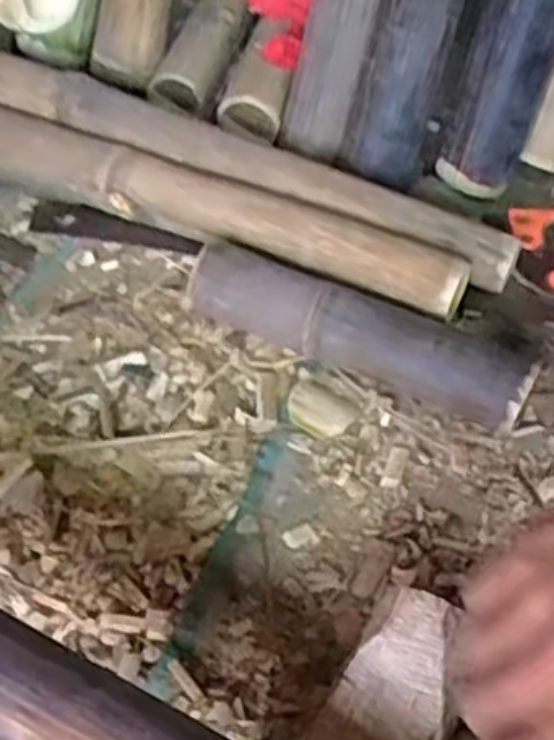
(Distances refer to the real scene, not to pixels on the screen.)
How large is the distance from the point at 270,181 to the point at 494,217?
207mm

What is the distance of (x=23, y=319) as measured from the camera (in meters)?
0.768

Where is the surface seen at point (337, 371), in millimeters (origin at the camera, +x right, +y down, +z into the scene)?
(46, 2, 726)

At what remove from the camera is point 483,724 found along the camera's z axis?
34.2cm

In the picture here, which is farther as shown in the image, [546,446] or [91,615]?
[546,446]

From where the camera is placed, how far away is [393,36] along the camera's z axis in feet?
2.534

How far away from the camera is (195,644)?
58.9 centimetres

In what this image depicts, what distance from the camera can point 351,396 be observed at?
0.717 m

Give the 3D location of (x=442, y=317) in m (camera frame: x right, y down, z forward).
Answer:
(0.123, -0.038, 0.713)

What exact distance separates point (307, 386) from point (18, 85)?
35.6cm

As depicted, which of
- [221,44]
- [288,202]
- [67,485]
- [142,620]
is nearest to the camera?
[142,620]

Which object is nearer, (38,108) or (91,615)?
(91,615)

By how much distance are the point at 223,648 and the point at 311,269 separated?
29.5 cm

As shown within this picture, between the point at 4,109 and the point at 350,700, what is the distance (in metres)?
0.573

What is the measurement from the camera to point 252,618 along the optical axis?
0.602 meters

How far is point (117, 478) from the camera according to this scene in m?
0.673

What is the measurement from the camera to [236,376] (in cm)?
73.1

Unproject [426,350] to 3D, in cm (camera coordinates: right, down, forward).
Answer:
(10.6, -1.3, 67.8)

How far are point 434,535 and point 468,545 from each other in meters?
0.024

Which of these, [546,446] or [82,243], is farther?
[82,243]

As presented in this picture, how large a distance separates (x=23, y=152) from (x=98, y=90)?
80 mm

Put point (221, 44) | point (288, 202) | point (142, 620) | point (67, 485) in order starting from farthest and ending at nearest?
point (221, 44), point (288, 202), point (67, 485), point (142, 620)

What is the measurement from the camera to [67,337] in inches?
29.81
